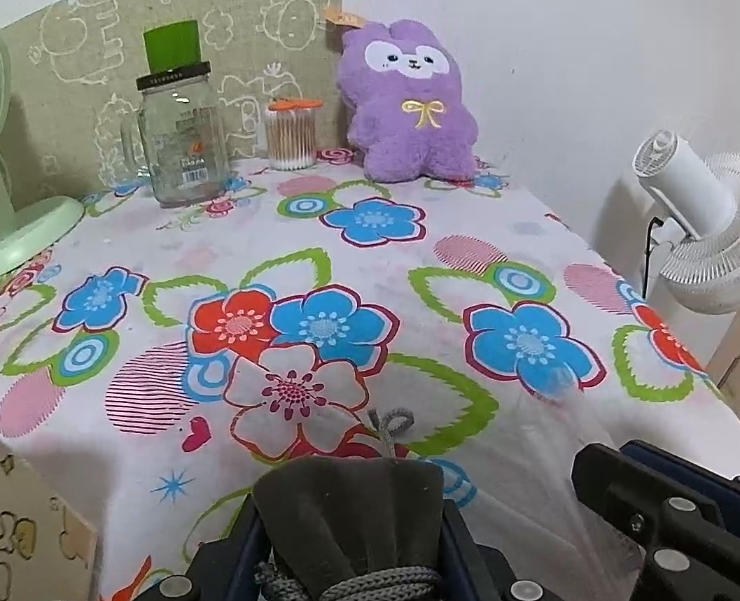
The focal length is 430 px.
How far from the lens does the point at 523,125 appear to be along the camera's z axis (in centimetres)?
57.2

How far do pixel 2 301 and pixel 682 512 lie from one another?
17.85 inches

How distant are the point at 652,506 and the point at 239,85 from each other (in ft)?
1.81

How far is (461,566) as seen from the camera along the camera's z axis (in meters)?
0.08

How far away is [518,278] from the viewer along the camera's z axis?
0.28 metres

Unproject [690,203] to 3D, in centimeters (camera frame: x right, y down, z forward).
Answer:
(45.0, -16.6, 48.0)

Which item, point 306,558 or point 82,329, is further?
point 82,329

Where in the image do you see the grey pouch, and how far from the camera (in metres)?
(349,554), 0.086 metres

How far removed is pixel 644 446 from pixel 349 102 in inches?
17.14

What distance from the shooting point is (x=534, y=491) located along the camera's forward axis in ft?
0.50

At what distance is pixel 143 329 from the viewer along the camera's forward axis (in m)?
0.24

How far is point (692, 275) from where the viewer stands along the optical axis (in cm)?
50.7

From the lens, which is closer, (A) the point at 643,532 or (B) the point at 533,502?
(A) the point at 643,532

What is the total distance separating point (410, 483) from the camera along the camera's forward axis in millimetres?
103

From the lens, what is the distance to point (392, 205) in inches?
14.78

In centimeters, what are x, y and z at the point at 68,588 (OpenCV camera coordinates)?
(-10.3, 9.1, 9.4)

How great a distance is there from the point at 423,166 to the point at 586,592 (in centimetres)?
39.8

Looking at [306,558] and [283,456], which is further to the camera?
[283,456]
